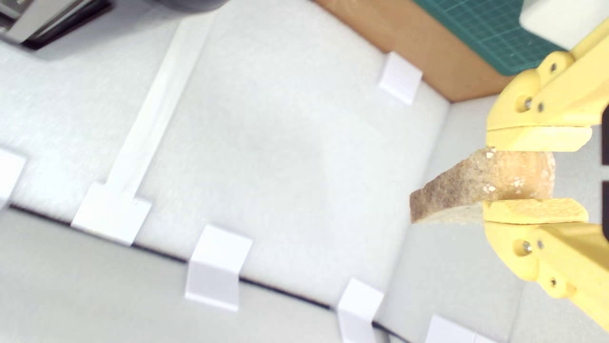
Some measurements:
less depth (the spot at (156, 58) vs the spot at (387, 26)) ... the spot at (156, 58)
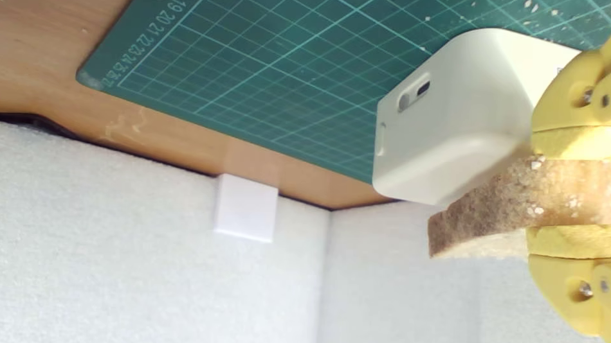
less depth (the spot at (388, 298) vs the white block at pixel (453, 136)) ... the white block at pixel (453, 136)
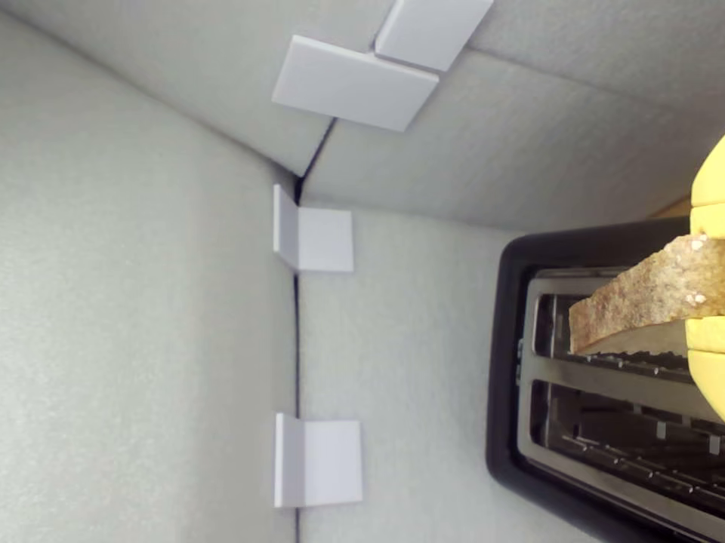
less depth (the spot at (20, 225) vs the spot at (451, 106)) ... the spot at (20, 225)
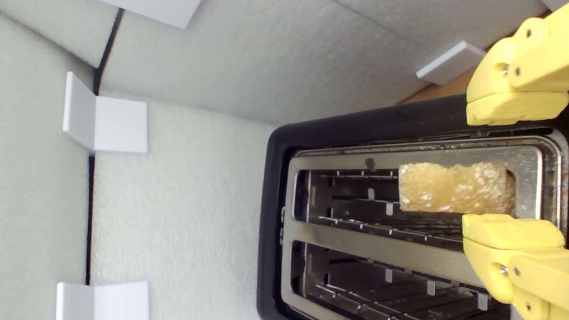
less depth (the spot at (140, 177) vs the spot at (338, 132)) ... the spot at (338, 132)
